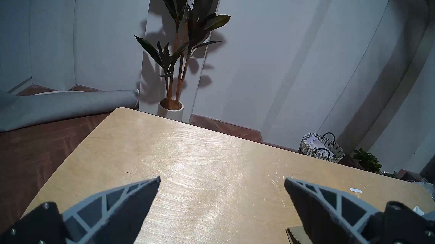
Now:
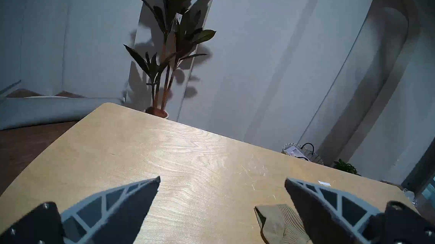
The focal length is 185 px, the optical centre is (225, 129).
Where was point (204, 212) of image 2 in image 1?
[232, 239]
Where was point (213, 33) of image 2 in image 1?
[228, 18]
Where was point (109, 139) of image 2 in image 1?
[124, 154]
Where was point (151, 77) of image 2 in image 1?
[165, 68]
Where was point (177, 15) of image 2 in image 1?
[189, 1]
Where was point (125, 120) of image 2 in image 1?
[140, 128]
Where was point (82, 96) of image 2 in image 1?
[96, 89]
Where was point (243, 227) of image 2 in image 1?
out of view
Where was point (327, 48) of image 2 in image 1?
[350, 32]
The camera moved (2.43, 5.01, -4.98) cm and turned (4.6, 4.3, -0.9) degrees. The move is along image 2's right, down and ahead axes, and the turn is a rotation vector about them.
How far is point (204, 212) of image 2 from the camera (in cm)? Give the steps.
Same point in image 1: (232, 239)
Lens distortion: too large to triangulate
Estimated depth ≈ 31.1 cm
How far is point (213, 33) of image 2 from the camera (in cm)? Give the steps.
Same point in image 1: (228, 18)
Lens distortion: too large to triangulate
Estimated depth ≈ 136.5 cm
